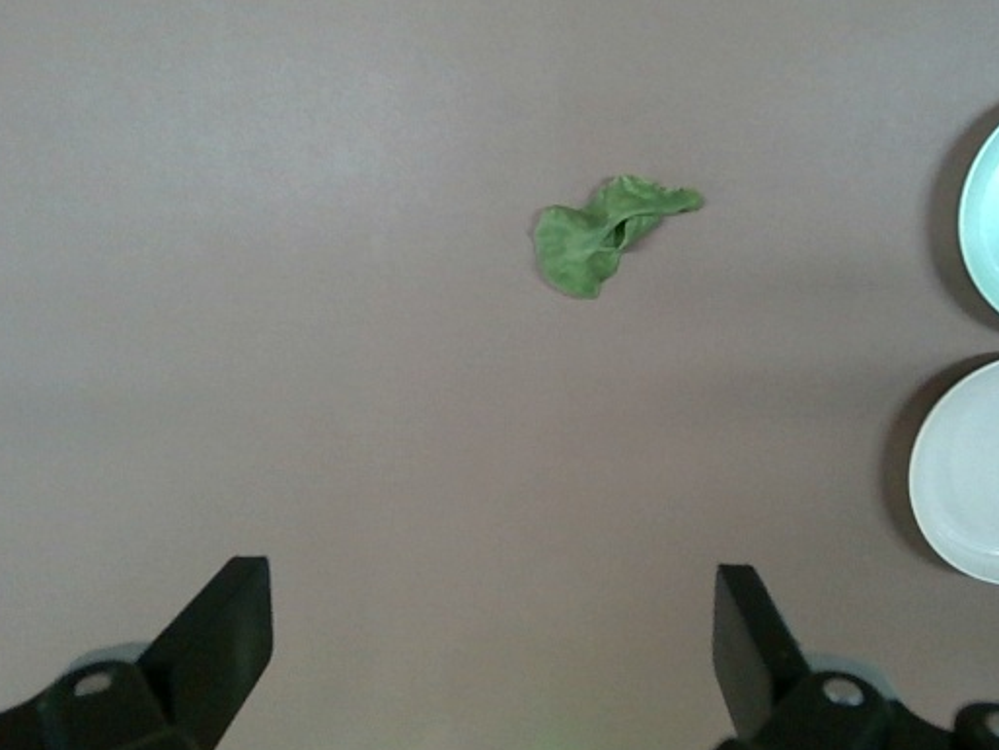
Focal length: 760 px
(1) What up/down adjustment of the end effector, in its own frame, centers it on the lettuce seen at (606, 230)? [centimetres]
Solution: Move 9.1 centimetres up.
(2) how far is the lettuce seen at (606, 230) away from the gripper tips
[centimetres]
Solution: Distance is 44.7 centimetres.
